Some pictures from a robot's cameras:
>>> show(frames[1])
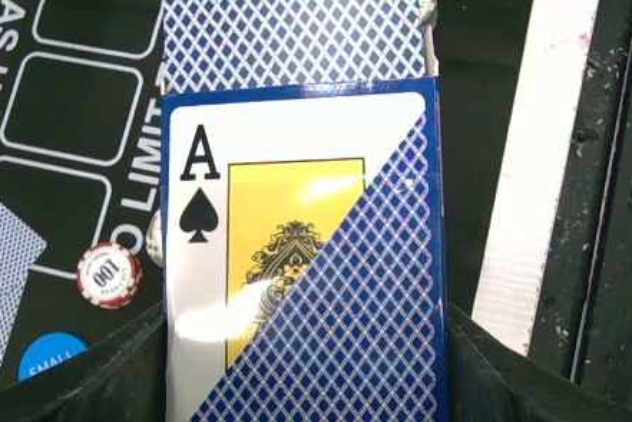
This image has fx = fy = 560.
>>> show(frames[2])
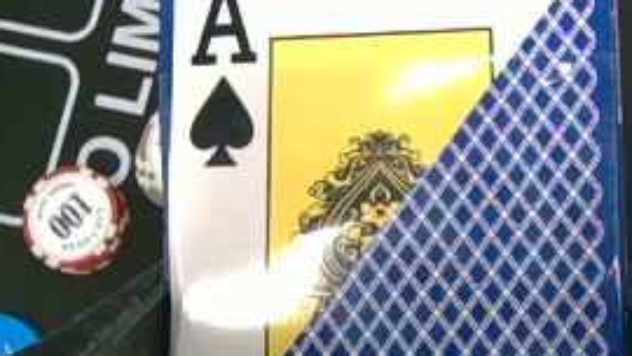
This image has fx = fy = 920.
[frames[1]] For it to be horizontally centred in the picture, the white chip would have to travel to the right.
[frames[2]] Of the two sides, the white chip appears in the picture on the left.
